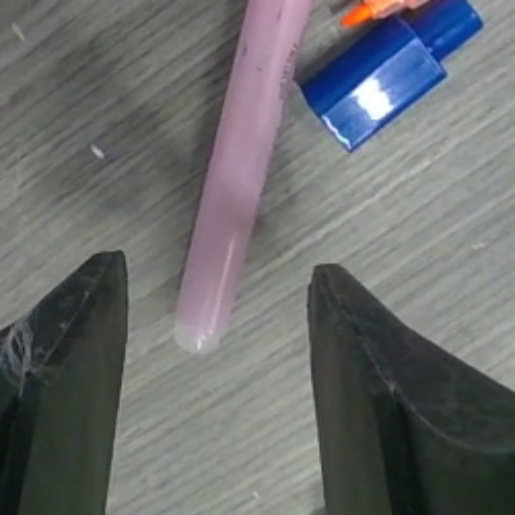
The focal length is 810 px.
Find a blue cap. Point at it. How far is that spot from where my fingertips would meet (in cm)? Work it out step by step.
Where the fingertips would meet: at (208, 264), depth ~ 14.9 cm
Blue cap: at (388, 71), depth ~ 14.3 cm
Ahead = object depth - fingertip depth = 14.3 - 14.9 = -0.6 cm
Right of the fingertips ~ 3.2 cm
Down from the fingertips ~ -3.5 cm
Total distance = sqrt(ahead**2 + right**2 + down**2) = sqrt((-0.6)**2 + 3.2**2 + (-3.5)**2) = 4.8 cm
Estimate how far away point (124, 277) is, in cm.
13.9
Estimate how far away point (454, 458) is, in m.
0.053
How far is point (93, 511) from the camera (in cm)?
11.1
